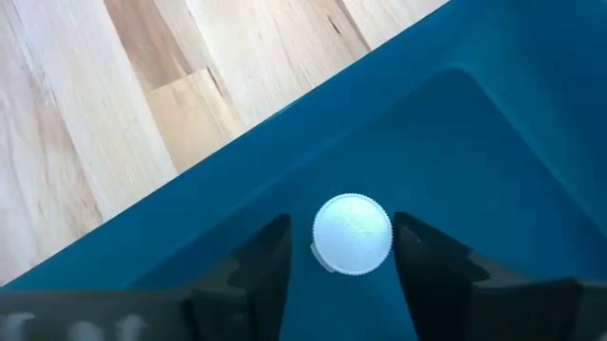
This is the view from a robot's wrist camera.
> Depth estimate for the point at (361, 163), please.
177 mm
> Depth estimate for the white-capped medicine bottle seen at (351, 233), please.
104 mm
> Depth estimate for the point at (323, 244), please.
104 mm
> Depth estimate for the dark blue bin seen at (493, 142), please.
185 mm
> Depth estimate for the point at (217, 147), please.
173 mm
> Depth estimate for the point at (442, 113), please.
187 mm
